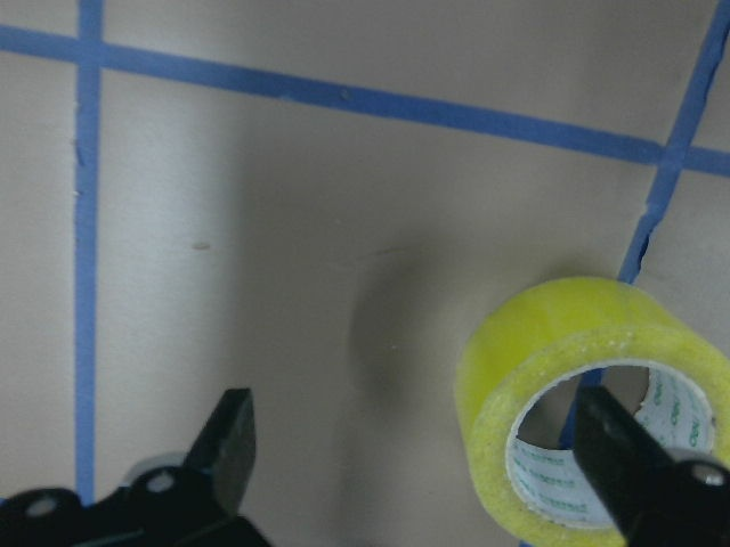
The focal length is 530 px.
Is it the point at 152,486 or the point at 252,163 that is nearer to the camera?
the point at 152,486

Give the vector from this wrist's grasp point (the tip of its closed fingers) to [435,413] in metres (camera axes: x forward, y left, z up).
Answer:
(0.105, -0.019, -0.032)

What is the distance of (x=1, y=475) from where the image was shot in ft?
0.92

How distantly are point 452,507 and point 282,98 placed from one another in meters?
0.22

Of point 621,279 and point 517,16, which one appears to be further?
point 621,279

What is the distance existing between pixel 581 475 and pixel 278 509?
0.16 metres

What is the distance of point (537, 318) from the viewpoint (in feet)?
0.71

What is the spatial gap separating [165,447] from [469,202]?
19.4 centimetres

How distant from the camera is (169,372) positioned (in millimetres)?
257

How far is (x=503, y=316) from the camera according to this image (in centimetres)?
23.4

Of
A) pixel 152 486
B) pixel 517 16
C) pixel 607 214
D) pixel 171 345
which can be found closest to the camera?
pixel 152 486

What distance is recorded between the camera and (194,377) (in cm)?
25.8

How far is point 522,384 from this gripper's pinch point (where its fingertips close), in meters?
0.06

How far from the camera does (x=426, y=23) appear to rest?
0.20m

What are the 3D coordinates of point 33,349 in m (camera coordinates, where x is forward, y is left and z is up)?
(0.253, 0.162, -0.037)

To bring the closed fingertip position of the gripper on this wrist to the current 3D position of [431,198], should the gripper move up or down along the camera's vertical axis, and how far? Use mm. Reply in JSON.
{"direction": "up", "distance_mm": 70}

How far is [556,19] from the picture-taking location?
20.4 centimetres

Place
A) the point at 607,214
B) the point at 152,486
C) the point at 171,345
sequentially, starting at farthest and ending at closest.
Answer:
the point at 171,345, the point at 607,214, the point at 152,486

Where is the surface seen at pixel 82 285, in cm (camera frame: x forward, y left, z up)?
(24.2, 13.2, -0.6)

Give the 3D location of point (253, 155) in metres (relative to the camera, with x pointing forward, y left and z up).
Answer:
(0.222, 0.050, 0.048)

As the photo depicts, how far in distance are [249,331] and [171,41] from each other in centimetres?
12.6

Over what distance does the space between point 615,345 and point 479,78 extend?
11.5 centimetres

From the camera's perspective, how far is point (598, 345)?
0.20 meters

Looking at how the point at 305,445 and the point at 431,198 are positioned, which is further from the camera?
the point at 305,445

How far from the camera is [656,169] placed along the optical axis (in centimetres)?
22.3

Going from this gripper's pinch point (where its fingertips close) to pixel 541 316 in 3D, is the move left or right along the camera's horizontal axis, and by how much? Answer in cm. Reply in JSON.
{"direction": "right", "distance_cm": 5.6}

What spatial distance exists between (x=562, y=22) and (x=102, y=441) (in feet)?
0.94
